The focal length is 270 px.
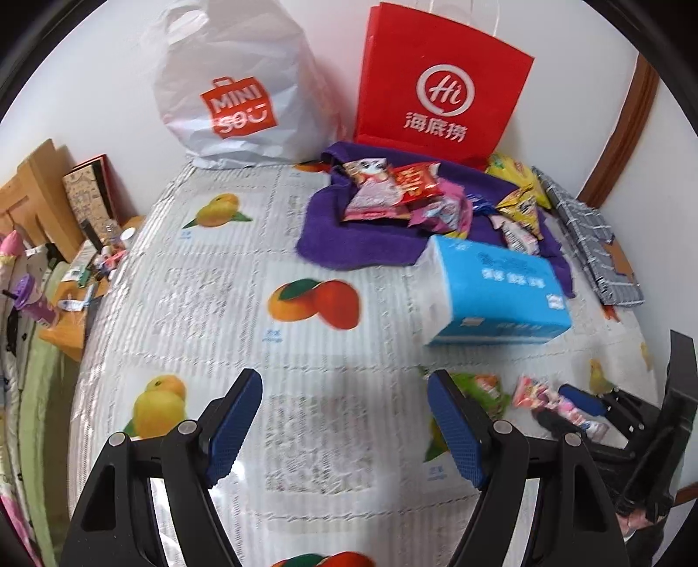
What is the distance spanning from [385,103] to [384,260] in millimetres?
245

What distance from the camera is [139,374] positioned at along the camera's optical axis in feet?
0.583

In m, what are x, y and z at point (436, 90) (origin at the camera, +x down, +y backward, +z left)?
(-0.298, -0.271, -0.129)

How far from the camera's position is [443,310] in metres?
0.196

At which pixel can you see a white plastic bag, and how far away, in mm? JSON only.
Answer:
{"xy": [236, 91], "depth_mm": 237}

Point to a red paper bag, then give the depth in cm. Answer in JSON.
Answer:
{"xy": [440, 83], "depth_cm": 26.0}

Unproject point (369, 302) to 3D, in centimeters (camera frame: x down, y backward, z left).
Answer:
(-0.1, -24.8, -2.3)

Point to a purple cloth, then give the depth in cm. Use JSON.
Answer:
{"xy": [349, 248], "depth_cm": 24.5}

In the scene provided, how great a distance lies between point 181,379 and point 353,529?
0.177 metres

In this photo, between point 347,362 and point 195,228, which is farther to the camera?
point 195,228

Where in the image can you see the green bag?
(482, 388)

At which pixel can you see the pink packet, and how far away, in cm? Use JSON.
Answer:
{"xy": [545, 399], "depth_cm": 18.6}

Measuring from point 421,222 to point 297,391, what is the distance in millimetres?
197

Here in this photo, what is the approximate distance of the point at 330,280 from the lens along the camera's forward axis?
0.838ft

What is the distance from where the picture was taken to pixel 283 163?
1.176 ft

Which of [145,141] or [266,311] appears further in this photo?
[145,141]

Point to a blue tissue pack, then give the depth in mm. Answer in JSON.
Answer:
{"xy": [492, 291], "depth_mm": 196}

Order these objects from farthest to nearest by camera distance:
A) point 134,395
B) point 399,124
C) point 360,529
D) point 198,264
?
1. point 399,124
2. point 198,264
3. point 134,395
4. point 360,529

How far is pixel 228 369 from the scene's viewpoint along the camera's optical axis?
0.645ft

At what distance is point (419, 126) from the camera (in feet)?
1.071

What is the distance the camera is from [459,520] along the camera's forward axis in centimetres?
14.5

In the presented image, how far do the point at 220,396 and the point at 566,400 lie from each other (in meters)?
0.304

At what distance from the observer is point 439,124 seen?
318mm
